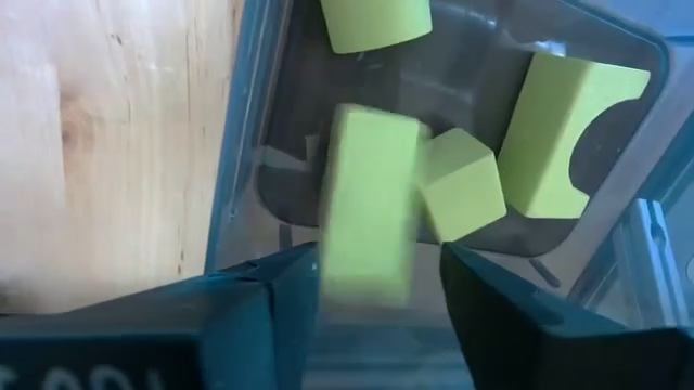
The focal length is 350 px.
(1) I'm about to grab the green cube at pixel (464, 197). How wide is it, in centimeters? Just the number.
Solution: 3.0
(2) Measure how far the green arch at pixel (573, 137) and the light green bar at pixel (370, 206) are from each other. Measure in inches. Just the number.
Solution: 3.1
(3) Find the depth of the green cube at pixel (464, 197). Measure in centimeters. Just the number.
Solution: 13.0
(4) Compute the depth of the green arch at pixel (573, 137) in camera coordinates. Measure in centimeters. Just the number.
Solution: 12.5
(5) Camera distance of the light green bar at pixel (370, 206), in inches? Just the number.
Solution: 4.5
